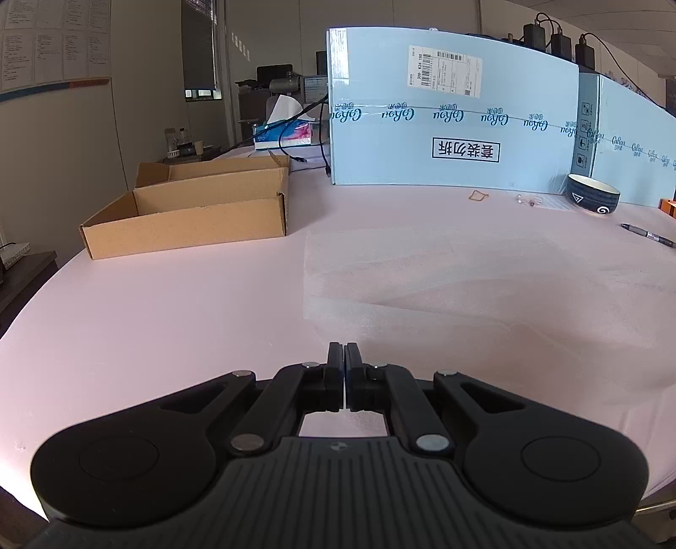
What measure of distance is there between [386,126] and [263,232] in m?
0.289

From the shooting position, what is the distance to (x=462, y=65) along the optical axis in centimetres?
41.1

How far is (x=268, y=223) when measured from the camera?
13.49 inches

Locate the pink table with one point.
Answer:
[169,317]

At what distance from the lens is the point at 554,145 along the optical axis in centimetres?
46.4

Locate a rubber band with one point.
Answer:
(480, 195)

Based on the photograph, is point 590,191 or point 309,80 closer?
point 590,191

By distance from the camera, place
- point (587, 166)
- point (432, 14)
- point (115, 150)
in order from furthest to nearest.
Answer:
point (432, 14)
point (115, 150)
point (587, 166)

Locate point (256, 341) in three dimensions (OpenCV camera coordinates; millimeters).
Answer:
(-57, 45, 209)

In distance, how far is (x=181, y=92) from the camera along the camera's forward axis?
7.763 feet

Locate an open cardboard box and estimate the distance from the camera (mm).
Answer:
[190,211], 319 mm

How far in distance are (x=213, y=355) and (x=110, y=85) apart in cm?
218.3

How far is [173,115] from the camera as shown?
228.2 centimetres

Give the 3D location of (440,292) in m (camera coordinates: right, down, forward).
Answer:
(0.084, 0.014, 0.252)

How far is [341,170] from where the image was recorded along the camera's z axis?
52.3 cm

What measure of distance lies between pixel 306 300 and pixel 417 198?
29.5cm

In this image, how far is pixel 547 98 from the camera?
1.368ft

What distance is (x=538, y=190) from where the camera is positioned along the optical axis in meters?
0.515

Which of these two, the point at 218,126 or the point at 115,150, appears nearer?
the point at 115,150

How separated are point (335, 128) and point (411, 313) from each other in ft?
1.236

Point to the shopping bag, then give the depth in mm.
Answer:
(465,275), 273 mm
